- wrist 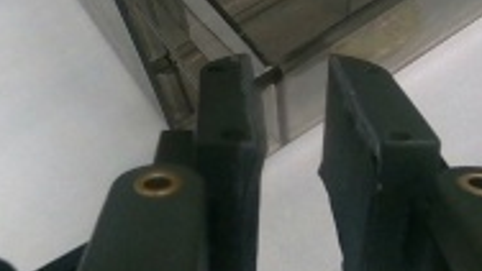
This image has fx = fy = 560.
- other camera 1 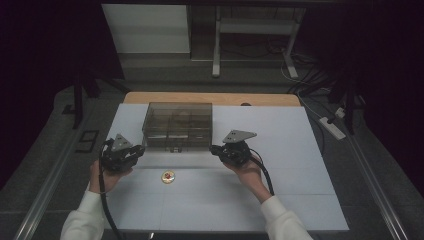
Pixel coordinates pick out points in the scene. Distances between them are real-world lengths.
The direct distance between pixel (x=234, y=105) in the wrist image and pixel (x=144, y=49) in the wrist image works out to 0.08 m.
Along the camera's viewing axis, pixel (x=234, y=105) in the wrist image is 0.09 m out.
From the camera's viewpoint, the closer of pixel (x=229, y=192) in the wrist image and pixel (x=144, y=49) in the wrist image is pixel (x=229, y=192) in the wrist image.
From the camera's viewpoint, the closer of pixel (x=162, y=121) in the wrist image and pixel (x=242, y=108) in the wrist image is pixel (x=242, y=108) in the wrist image.
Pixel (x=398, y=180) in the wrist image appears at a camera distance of 0.08 m.
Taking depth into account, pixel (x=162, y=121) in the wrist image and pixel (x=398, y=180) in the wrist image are 0.14 m apart.
